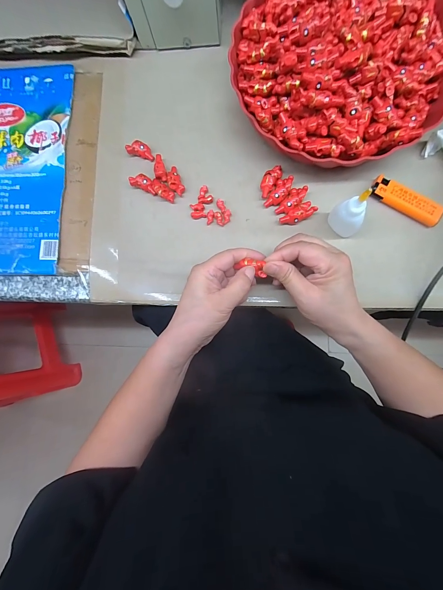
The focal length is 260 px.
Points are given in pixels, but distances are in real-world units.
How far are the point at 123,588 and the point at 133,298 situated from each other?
0.246m

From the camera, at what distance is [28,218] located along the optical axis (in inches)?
13.31

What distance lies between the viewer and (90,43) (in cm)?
34.0

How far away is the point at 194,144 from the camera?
13.09 inches

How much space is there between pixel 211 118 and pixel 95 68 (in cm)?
18.4

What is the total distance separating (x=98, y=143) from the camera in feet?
1.126

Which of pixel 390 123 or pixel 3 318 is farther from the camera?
pixel 3 318

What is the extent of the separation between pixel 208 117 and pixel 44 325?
3.182ft

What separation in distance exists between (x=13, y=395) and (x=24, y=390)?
0.033 metres

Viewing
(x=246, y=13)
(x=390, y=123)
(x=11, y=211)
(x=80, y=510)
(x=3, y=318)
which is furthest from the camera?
(x=3, y=318)

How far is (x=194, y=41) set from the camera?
13.36 inches

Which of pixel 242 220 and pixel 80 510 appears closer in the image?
pixel 80 510

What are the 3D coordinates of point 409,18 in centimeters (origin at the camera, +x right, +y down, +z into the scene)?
(18.7, -27.6, 25.6)

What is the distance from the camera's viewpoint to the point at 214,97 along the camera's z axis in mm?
331

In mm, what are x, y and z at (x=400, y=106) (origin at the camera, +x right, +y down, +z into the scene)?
(192, -203, 276)

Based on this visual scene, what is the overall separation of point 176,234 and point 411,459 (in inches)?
12.32

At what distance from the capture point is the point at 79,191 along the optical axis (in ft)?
1.113

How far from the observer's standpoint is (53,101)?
353mm

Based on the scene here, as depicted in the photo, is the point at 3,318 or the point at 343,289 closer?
the point at 343,289

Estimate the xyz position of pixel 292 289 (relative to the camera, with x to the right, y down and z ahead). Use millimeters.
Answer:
(71, -5, 255)

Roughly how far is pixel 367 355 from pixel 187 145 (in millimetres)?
328

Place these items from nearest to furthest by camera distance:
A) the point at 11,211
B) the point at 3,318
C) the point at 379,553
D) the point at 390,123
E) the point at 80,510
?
1. the point at 379,553
2. the point at 80,510
3. the point at 390,123
4. the point at 11,211
5. the point at 3,318

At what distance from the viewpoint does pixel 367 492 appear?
0.567 feet
